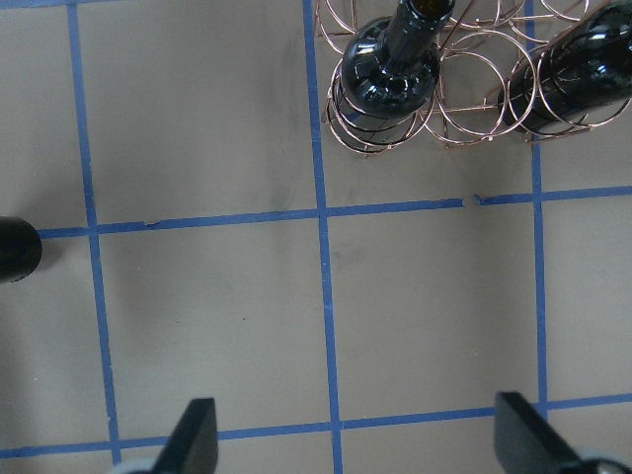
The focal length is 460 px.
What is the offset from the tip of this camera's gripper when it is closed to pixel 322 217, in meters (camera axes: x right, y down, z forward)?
(-0.010, -0.078, 0.338)

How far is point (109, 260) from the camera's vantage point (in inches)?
19.36

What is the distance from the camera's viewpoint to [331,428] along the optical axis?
1.695ft

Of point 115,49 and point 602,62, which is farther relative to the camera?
point 115,49

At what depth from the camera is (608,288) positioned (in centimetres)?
51.8

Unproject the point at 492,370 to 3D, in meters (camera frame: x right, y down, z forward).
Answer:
(0.194, 0.156, 0.519)

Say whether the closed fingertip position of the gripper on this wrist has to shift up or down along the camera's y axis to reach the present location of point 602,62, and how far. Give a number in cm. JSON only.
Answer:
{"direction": "up", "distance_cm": 18.5}

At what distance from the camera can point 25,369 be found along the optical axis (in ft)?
1.630

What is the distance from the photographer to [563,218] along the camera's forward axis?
51.0cm

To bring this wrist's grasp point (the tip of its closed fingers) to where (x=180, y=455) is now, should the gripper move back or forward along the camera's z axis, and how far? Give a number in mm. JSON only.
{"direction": "back", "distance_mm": 48}

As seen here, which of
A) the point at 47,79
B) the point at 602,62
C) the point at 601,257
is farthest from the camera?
the point at 601,257

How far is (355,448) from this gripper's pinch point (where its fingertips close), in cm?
40.6

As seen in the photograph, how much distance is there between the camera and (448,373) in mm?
517

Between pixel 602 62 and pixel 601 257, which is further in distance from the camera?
pixel 601 257

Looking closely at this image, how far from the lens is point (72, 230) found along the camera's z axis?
48.8cm

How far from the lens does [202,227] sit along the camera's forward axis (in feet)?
1.618

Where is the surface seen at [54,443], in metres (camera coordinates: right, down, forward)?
(-0.297, 0.234, 0.505)

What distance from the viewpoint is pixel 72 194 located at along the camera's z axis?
0.485 metres

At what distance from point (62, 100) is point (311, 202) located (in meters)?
0.282

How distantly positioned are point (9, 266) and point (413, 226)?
0.404 metres

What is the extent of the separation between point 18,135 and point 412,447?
0.550m

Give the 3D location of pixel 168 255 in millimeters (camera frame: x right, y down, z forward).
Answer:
(-166, 23, 494)

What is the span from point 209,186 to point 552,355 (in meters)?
0.430

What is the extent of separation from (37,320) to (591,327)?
61.8 cm

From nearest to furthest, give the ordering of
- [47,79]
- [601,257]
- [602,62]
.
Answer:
[602,62] → [47,79] → [601,257]

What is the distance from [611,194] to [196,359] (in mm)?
499
